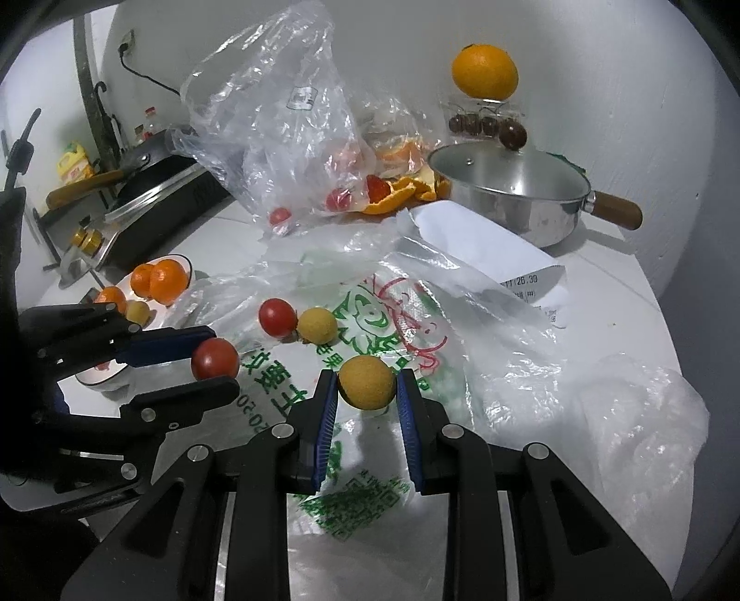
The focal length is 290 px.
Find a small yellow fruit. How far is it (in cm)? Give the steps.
Position in the image: (366, 378)
Edge pixels: (366, 355), (366, 409)
Apparent size = 409 - 355 = 54 px
True size ≈ 2.3 cm
Depth = focal length * true size / apparent size = 290 * 2.3 / 54 = 12.4 cm
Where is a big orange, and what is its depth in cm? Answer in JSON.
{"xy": [168, 280], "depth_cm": 21.6}
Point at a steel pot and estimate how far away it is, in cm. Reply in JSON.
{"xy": [489, 176], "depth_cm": 24.0}
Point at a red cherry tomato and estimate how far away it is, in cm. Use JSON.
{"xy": [214, 358], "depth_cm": 12.5}
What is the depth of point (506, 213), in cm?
20.1
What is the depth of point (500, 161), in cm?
22.9
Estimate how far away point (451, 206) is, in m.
0.15
